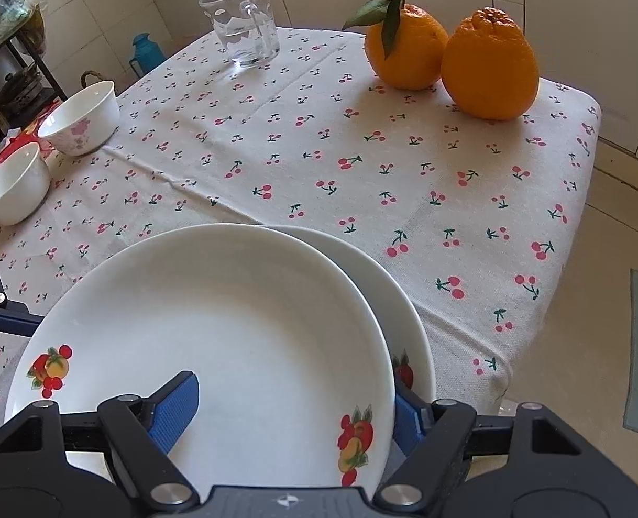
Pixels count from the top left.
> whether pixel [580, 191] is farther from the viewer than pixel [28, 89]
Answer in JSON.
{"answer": false}
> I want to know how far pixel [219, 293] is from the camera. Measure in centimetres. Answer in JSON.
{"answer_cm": 17.2}
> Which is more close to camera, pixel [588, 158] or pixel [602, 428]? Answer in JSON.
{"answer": "pixel [588, 158]"}
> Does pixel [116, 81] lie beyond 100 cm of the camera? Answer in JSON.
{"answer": true}
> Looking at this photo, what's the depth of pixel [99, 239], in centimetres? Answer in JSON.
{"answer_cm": 29.9}
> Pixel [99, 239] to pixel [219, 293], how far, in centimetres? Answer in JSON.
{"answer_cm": 19.5}
